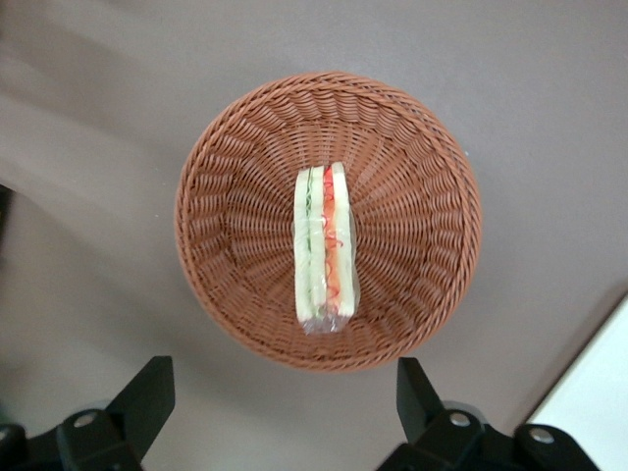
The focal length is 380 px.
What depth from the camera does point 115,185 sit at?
431 millimetres

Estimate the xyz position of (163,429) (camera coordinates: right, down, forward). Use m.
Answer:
(-0.208, 0.256, 0.513)

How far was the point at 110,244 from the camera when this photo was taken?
0.451 m

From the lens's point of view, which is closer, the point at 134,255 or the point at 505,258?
the point at 505,258

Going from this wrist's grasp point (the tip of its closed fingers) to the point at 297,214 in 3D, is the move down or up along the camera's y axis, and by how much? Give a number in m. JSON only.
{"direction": "up", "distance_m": 0.076}

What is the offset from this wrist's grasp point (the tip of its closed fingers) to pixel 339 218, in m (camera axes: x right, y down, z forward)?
(0.031, -0.072, 0.167)

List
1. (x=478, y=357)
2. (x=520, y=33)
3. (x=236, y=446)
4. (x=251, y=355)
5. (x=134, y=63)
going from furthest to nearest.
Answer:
(x=236, y=446)
(x=251, y=355)
(x=478, y=357)
(x=134, y=63)
(x=520, y=33)

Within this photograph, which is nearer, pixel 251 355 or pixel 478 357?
pixel 478 357

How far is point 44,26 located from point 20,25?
2.6 cm

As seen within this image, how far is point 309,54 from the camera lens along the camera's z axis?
0.373 m

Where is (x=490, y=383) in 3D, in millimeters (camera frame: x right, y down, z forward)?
(203, 167, 443)

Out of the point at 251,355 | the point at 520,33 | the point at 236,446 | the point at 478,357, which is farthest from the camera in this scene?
the point at 236,446

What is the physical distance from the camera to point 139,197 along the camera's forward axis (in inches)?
17.00

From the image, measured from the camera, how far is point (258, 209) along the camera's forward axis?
0.406 metres

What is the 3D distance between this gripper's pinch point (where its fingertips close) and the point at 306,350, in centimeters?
25.4

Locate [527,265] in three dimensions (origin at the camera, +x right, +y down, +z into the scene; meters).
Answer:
(0.224, 0.027, 0.403)

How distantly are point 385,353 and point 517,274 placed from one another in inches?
6.59

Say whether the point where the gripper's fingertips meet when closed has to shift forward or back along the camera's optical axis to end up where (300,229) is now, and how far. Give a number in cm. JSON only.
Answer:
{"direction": "forward", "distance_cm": 17.2}

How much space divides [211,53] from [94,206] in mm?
221

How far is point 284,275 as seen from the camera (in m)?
0.420

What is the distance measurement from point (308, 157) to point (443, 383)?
12.02 inches

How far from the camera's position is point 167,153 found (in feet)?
1.362

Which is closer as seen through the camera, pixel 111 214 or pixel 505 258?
pixel 505 258

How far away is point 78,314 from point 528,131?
55.9 cm

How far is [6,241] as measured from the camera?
1.526 ft

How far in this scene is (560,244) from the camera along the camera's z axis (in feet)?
1.292

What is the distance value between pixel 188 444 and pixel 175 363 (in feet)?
0.407
